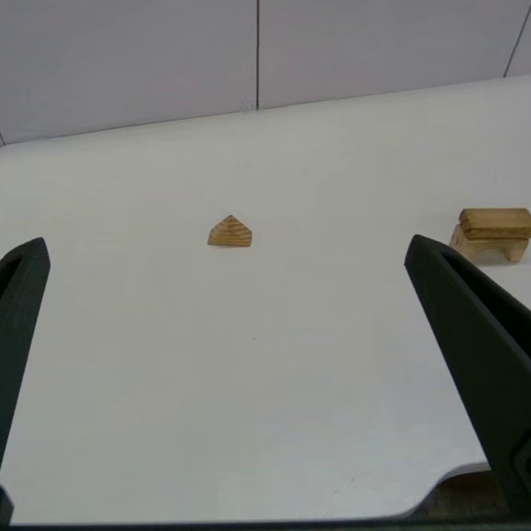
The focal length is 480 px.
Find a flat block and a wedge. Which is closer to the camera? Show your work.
Flat block: at (499, 223), depth: about 45.4 cm
Wedge: at (230, 231), depth: about 52.4 cm
Comparison: 45.4 < 52.4
Answer: flat block
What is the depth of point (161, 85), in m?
0.695
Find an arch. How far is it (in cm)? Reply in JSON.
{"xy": [488, 251], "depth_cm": 49.1}
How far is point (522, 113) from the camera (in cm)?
67.0
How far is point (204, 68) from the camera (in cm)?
68.3
